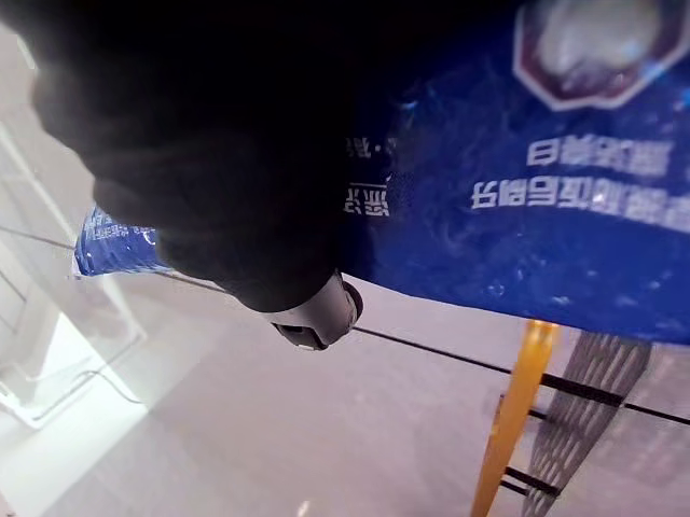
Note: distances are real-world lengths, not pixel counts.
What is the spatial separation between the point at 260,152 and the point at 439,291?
0.049m

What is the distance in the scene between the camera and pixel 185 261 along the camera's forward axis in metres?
0.069

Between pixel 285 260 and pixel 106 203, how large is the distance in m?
0.036

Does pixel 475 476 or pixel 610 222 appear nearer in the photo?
pixel 610 222

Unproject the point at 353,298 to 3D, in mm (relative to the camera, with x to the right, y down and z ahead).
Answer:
(6, 9, 109)

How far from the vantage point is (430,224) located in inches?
2.77

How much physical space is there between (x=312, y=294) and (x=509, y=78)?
2.36 inches

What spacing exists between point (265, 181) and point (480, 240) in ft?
0.142

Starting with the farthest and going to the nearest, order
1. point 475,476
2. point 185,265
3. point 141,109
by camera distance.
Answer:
point 475,476, point 185,265, point 141,109

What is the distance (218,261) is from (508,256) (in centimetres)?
5.8

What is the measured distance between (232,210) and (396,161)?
3.6 cm

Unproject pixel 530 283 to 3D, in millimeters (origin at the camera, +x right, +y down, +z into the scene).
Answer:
(38, 3, 64)

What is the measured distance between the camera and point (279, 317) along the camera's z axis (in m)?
0.086

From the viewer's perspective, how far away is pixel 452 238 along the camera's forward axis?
6.9 centimetres

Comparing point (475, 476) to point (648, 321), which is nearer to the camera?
point (648, 321)

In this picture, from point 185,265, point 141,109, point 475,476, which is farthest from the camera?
point 475,476

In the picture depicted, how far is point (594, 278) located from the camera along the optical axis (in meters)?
0.055

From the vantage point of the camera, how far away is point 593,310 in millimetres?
58

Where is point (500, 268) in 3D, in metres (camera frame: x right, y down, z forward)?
(0.033, 0.000, 0.066)

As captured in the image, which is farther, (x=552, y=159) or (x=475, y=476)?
(x=475, y=476)

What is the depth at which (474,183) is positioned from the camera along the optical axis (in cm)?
6.0

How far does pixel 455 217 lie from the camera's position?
66 millimetres

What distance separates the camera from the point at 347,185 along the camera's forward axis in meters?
0.076
